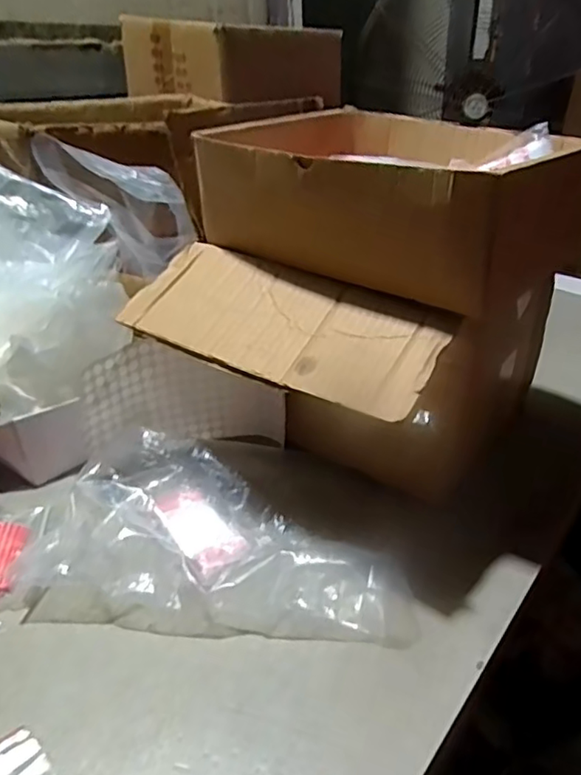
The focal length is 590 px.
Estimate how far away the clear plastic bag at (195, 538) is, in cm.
48.0
